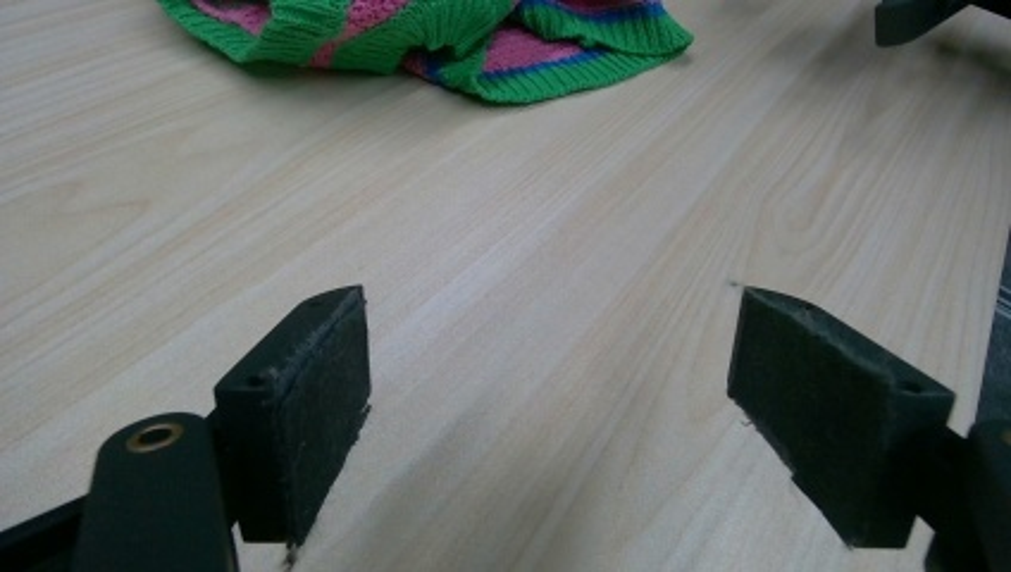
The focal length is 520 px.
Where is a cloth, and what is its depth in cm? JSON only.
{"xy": [511, 51], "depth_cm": 23.3}
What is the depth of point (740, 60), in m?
0.262
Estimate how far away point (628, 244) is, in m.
0.179
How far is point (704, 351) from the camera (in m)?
0.158
